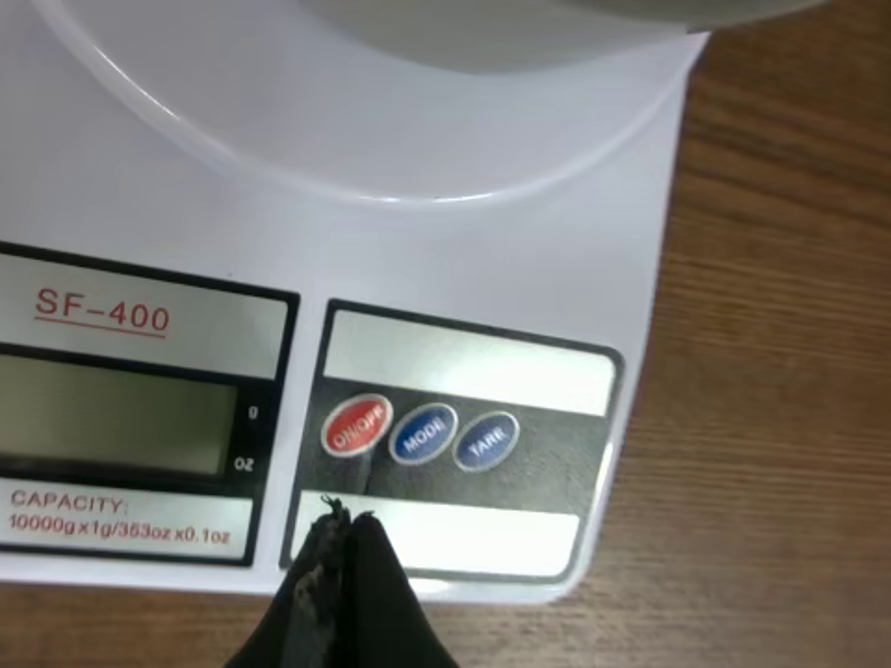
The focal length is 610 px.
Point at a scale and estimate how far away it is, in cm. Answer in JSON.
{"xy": [257, 249], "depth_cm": 11.3}
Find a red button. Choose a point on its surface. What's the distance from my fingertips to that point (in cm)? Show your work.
Where the fingertips would meet: at (353, 548), depth ≈ 9.5 cm
Red button: at (361, 418), depth ≈ 12.3 cm
Ahead = object depth − fingertip depth = 12.3 − 9.5 = 2.8 cm
Right of the fingertips ≈ 0.1 cm
Down from the fingertips ≈ -1.7 cm
Distance = √(ahead² + right² + down²) = √(2.8² + 0.1² + (-1.7)²) = 3.3 cm
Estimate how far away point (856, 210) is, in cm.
17.9
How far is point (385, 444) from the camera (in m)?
0.124
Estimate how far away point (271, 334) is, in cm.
11.6
